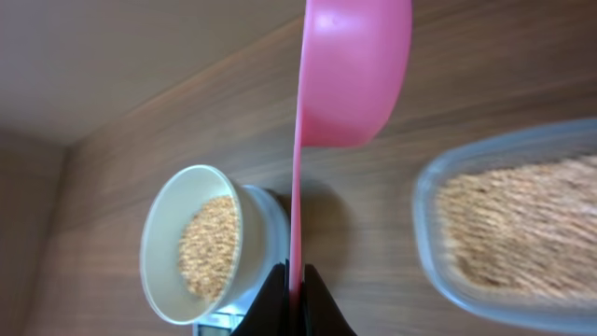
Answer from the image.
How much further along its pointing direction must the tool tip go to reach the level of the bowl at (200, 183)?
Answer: 0.26 meters
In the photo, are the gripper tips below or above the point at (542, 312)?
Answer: above
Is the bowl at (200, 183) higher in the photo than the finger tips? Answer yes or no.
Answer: yes
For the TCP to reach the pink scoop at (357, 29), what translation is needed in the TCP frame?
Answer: right by 0.02 meters, up by 0.07 meters, forward by 0.04 meters
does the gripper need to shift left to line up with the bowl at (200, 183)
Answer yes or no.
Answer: yes
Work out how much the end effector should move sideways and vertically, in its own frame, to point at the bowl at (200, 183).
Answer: left by 0.12 meters, down by 0.10 meters
